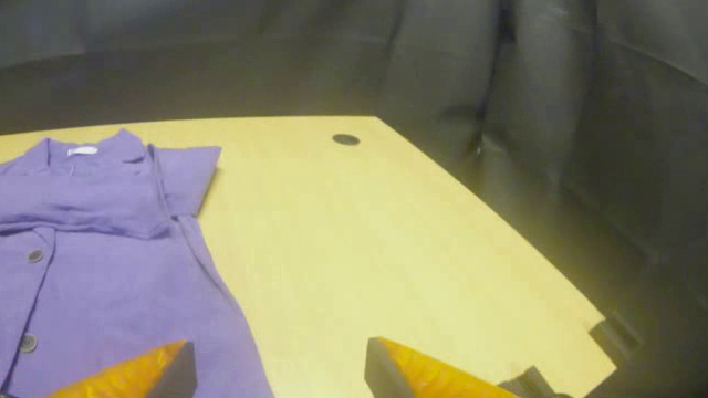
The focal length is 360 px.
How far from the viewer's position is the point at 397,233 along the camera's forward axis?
0.428m

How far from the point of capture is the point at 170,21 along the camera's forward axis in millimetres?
530

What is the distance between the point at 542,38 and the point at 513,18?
3.52 inches

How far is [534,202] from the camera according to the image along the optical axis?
73.8cm

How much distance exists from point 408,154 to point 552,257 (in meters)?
0.427

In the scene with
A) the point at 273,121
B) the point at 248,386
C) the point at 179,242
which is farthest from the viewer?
the point at 273,121

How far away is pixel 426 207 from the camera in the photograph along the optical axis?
496 mm

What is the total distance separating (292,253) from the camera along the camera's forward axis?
362 millimetres

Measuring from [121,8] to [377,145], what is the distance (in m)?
0.585

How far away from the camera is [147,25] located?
0.515m

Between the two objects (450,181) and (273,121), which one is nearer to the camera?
(450,181)

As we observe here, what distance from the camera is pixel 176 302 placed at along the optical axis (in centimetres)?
26.2

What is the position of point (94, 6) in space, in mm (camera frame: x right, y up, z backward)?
(-465, 425, -443)

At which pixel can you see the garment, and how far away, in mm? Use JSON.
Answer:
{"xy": [71, 274], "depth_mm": 246}

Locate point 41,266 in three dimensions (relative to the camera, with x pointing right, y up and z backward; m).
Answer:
(-0.290, -0.078, -0.235)

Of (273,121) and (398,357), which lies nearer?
(398,357)

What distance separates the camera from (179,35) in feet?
1.820

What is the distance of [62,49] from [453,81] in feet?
2.791
